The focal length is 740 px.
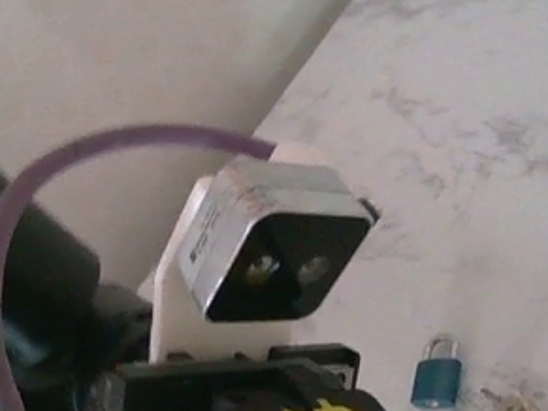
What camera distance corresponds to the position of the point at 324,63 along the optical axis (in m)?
0.72

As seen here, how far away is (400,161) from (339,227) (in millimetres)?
357

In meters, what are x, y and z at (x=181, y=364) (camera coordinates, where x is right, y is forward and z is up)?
(-0.027, 0.211, -0.046)

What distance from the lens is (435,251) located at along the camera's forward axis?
471 millimetres

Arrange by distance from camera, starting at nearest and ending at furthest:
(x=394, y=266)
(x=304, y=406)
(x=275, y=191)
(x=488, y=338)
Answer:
1. (x=275, y=191)
2. (x=304, y=406)
3. (x=488, y=338)
4. (x=394, y=266)

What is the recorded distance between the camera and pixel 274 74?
2.708ft

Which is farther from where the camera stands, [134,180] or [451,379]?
[134,180]

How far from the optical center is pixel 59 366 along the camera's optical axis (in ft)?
0.88

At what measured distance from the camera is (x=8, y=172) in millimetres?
722

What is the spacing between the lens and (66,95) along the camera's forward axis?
28.72 inches

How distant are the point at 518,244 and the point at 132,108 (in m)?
0.46

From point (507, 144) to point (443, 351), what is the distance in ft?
0.48

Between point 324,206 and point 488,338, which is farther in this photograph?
point 488,338

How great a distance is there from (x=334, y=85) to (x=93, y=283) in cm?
45.8

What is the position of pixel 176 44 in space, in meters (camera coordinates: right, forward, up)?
(-0.102, 0.768, 0.165)

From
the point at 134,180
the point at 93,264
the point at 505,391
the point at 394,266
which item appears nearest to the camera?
the point at 93,264

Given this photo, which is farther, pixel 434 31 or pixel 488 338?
pixel 434 31

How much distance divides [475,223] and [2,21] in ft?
1.56

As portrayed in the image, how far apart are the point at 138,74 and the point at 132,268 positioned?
0.21m

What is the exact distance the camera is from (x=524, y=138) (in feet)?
1.55

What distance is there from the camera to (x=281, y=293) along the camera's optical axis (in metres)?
0.21

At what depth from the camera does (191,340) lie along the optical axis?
0.22m

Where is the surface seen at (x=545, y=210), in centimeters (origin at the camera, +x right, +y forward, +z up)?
(14.9, 42.9, -0.3)
